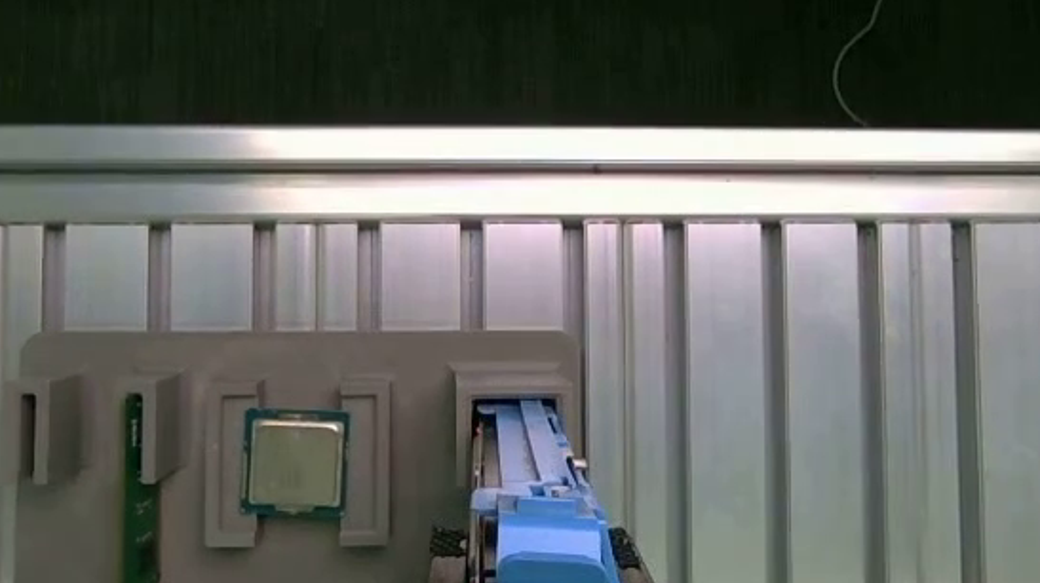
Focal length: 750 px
(1) The small square chip @ (295, 460) — depth (centimeters)?
Solution: 26.5 cm
(2) how wide the small square chip @ (295, 460) is (centimeters)?
Solution: 3.6 cm
(3) the depth at the green memory stick @ (135, 532) (centimeters)?
Solution: 25.6 cm
